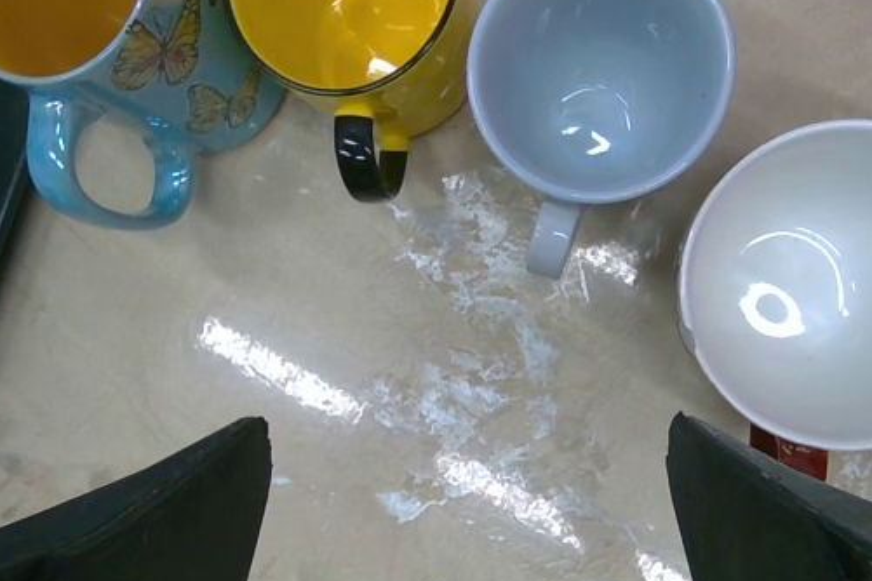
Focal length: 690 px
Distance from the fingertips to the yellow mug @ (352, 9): 24.8 cm.
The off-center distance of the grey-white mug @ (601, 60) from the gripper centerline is 5.2 cm to the right.
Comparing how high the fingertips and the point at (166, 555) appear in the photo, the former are higher.
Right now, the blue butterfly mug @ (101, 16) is 26.0 cm from the gripper tips.
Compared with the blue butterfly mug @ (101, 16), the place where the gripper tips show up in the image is lower.
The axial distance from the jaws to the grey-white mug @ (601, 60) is 18.0 cm.
